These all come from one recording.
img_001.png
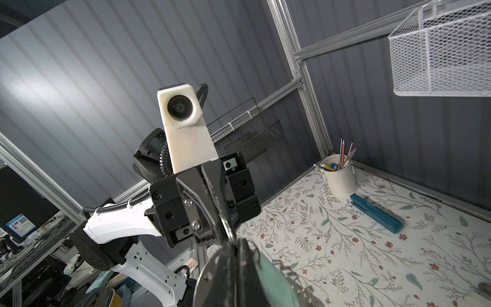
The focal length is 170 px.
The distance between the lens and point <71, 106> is 0.566 m.
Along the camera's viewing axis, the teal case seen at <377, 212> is 0.498 m out.
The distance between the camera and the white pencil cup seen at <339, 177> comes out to 0.599 m.
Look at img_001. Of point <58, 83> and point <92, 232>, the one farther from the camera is point <58, 83>.
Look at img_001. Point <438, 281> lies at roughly 0.367 m from the camera.
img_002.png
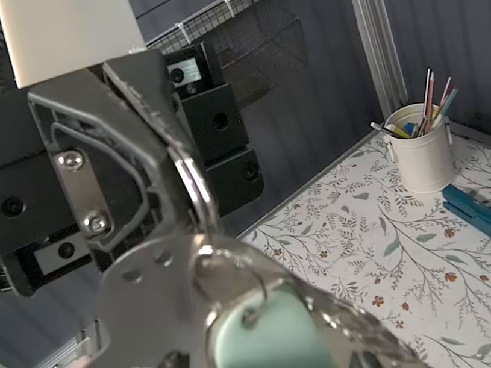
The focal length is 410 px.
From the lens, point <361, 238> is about 0.686 m away.
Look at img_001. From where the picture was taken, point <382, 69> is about 0.470 m away.
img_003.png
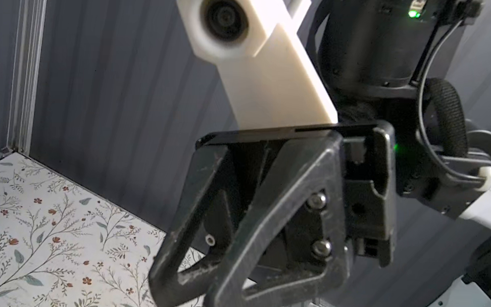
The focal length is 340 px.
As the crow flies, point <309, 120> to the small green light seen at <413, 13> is 0.084 m.
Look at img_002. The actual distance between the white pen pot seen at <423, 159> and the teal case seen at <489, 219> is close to 0.132 m.
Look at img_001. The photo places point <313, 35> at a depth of 0.608 m.
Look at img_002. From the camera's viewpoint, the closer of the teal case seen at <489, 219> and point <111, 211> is point <111, 211>.
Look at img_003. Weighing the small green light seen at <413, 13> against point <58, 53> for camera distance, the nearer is the small green light seen at <413, 13>.
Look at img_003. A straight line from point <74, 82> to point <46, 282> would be 0.404 m long.
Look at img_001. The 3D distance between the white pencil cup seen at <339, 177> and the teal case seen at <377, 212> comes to 0.140 m.
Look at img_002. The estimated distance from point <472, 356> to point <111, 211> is 0.509 m.
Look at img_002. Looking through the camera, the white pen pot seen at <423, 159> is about 0.646 m away.
